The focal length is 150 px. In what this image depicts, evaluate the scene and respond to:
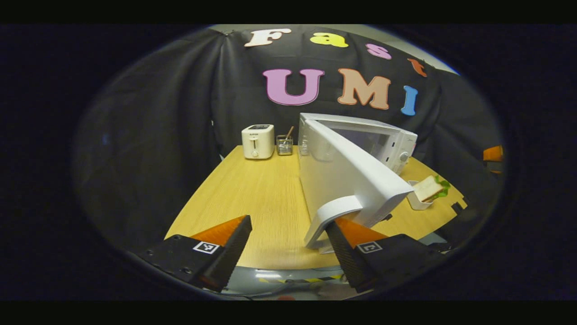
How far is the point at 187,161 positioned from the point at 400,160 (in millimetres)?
932

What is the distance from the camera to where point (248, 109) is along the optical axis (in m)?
0.712

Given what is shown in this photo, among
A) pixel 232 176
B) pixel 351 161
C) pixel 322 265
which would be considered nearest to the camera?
pixel 351 161

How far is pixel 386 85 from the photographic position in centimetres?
58.8

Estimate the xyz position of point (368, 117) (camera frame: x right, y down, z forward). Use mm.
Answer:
(481, -333, 731)

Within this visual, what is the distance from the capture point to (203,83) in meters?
0.546

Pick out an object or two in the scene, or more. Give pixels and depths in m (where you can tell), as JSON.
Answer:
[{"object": "white toaster", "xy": [257, 141], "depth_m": 0.565}, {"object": "wooden table", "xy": [252, 198], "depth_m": 0.374}, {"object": "white microwave", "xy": [392, 142]}, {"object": "door handle", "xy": [331, 216], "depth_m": 0.118}, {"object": "sandwich", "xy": [428, 188]}, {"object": "glass holder", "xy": [284, 145]}]

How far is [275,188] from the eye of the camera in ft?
1.392

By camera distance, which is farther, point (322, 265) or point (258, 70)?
point (258, 70)

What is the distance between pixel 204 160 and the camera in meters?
0.711

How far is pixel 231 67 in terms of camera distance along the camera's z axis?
1.896 feet

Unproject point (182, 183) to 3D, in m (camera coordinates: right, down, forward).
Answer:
(-0.516, 0.101, 0.556)

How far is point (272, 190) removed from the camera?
0.414 m

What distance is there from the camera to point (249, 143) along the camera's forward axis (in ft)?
1.863

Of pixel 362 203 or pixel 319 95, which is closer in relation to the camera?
pixel 362 203

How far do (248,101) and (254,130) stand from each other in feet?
0.932

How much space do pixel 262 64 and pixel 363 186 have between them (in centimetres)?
82.6

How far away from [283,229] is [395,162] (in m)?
0.473
